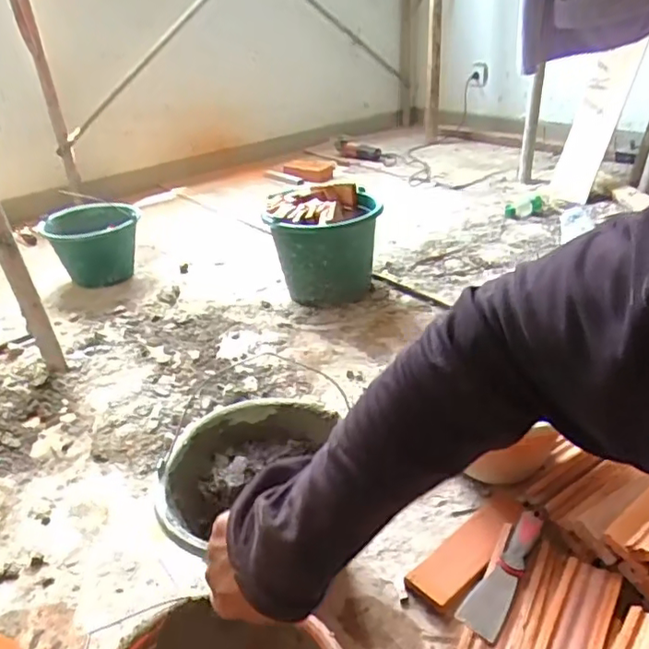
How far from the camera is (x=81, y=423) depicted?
1144mm

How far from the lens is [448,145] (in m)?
2.657

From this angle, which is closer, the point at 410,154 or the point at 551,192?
the point at 551,192

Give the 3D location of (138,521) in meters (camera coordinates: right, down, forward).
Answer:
(-0.284, 0.301, 0.911)

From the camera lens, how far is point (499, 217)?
1.947 m

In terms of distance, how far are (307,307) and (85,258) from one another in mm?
656

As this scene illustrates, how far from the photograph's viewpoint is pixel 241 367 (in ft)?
4.179

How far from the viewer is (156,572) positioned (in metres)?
0.827

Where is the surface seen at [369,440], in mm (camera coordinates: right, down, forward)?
(31, 80, 414)

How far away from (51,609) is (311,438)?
41.1 cm

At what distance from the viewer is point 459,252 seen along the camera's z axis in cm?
167.3

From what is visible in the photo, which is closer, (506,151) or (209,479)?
(209,479)

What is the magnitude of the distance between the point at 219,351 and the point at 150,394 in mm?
190

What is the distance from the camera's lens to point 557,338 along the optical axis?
322mm

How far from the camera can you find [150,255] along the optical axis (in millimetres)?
1864

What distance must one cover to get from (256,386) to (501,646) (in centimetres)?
68.2

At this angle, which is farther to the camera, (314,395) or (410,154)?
(410,154)

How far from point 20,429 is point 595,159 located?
77.37 inches

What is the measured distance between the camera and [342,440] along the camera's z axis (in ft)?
1.378

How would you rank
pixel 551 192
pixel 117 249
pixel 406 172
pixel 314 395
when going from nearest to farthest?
1. pixel 314 395
2. pixel 117 249
3. pixel 551 192
4. pixel 406 172

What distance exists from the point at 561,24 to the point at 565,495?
1.406m

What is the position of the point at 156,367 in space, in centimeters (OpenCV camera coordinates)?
(-36.8, 9.4, 130.4)

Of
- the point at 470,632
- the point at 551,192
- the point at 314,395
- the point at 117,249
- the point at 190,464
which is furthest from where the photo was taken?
the point at 551,192
